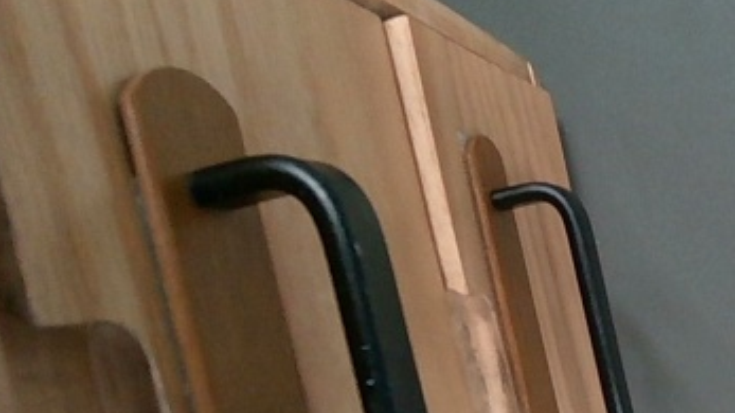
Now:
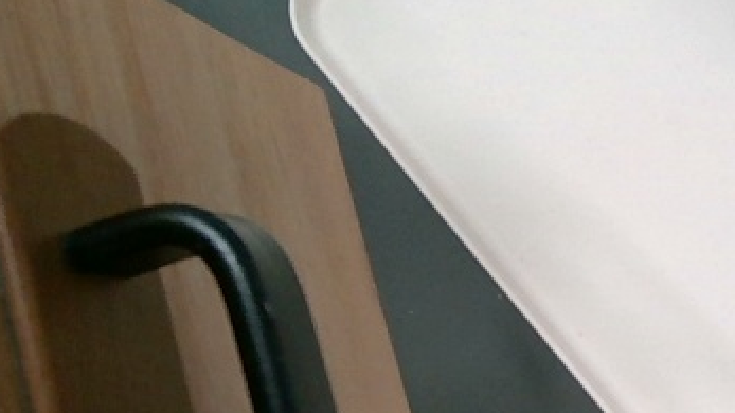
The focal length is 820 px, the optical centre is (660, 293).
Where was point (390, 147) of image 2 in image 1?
out of view
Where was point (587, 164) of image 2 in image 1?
out of view
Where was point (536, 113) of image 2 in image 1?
out of view
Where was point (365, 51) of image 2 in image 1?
out of view
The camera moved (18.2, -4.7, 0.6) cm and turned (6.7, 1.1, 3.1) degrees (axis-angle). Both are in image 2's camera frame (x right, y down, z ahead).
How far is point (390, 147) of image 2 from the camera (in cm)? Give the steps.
In image 1: out of view, so can't triangulate
Estimated depth: about 40.0 cm
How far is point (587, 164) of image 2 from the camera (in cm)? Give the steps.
In image 1: out of view, so can't triangulate
Estimated depth: about 39.0 cm
